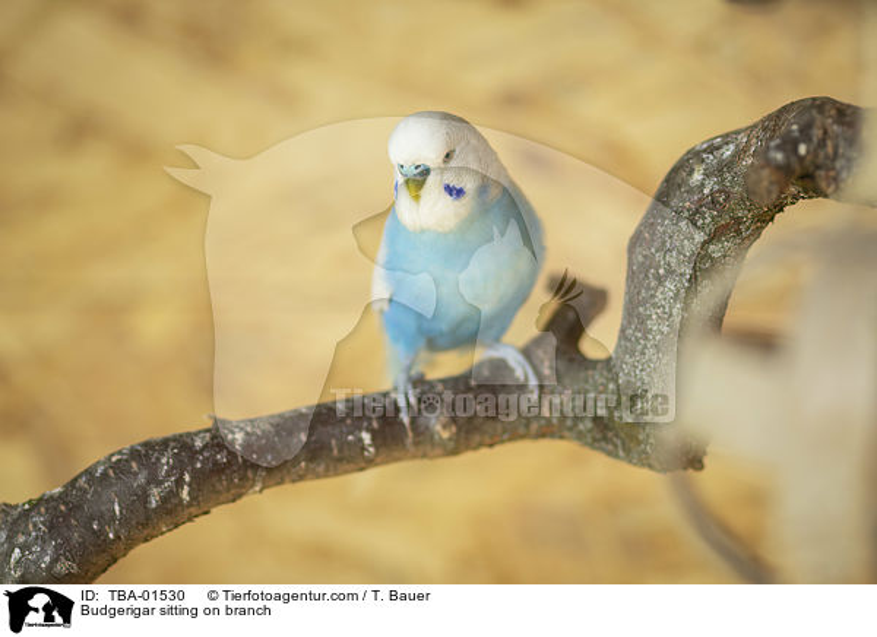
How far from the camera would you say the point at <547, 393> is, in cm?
39.1
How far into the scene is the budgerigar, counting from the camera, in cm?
34.4
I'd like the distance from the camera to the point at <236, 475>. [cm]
35.2
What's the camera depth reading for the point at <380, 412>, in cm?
38.1
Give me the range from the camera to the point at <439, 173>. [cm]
31.8
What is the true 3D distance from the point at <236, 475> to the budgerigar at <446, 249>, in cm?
10.5
